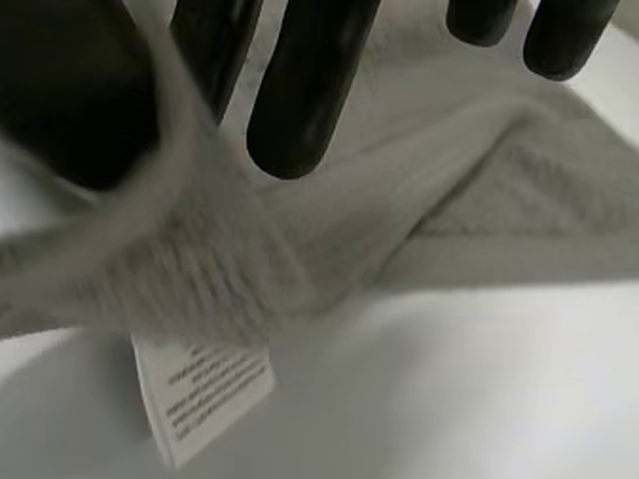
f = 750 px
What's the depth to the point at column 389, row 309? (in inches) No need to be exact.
13 inches
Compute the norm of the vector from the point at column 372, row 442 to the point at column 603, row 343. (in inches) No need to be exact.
6 inches
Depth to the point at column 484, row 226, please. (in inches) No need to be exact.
16 inches
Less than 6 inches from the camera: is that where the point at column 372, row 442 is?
no
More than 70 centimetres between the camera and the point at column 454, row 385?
no
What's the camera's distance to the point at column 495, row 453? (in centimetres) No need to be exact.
31 centimetres
